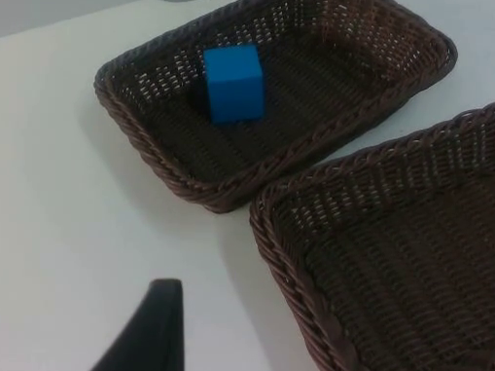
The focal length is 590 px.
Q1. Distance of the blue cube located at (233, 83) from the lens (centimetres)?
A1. 52.2 cm

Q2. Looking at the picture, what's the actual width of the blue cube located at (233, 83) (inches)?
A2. 1.9 in

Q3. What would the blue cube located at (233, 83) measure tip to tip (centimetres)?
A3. 7.0 cm

